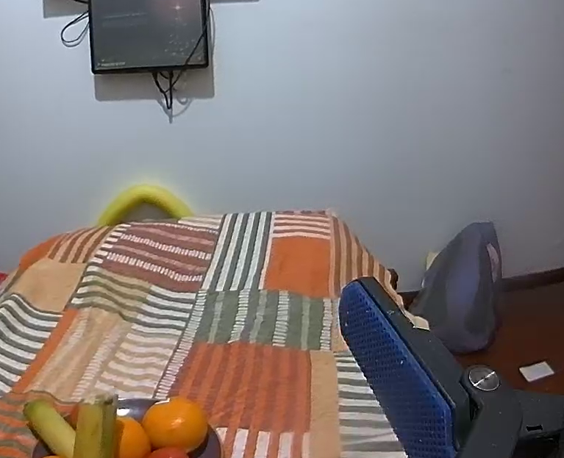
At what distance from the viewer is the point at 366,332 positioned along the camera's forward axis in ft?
0.39

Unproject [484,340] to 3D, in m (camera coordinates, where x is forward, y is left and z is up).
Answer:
(1.509, -0.757, -0.416)

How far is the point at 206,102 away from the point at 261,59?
0.769 feet

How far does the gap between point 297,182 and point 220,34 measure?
0.57 meters

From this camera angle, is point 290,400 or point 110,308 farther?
point 110,308

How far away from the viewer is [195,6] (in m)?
1.29

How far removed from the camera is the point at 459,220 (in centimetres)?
173.2

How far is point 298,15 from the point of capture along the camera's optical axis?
1.40 meters

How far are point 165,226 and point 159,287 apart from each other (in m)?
0.18

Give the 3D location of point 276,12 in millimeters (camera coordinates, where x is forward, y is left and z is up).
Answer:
(1392, -11, 706)

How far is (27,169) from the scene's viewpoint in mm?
1463

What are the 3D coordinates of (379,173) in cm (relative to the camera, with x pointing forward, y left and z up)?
(162.0, -35.6, 18.8)

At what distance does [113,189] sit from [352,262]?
39.74 inches

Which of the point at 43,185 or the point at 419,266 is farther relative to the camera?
the point at 419,266

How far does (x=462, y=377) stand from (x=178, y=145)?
4.921 feet

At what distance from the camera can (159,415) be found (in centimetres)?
42.1

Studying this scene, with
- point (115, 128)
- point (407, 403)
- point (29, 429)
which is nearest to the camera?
point (407, 403)

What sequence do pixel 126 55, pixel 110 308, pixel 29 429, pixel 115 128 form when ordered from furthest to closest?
pixel 115 128, pixel 126 55, pixel 110 308, pixel 29 429

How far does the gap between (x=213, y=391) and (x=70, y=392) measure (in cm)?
17.5

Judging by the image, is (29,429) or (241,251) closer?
(29,429)

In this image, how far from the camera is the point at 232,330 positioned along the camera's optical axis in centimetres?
66.6

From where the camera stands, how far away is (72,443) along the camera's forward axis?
38.0 centimetres

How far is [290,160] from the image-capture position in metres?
1.57
